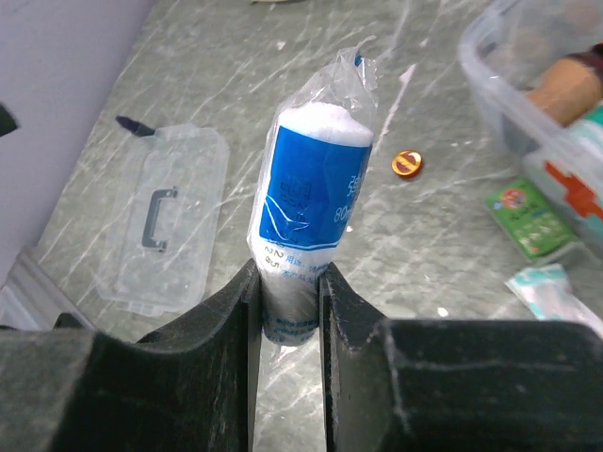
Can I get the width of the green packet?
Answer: 0.034 metres
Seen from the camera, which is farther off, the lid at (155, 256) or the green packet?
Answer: the lid
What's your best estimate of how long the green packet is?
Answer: 0.059 metres
